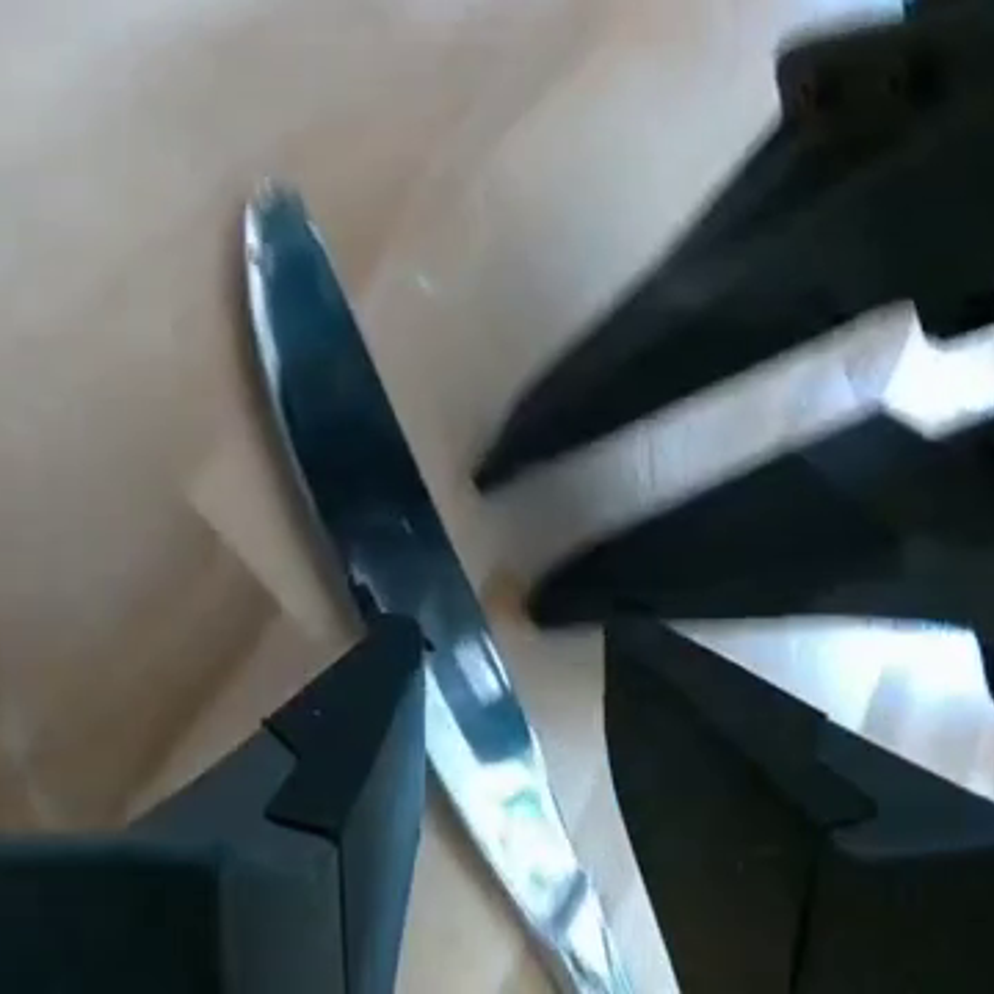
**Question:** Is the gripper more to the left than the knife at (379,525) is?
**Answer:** no

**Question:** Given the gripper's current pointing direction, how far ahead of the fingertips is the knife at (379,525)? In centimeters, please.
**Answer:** 2.2cm

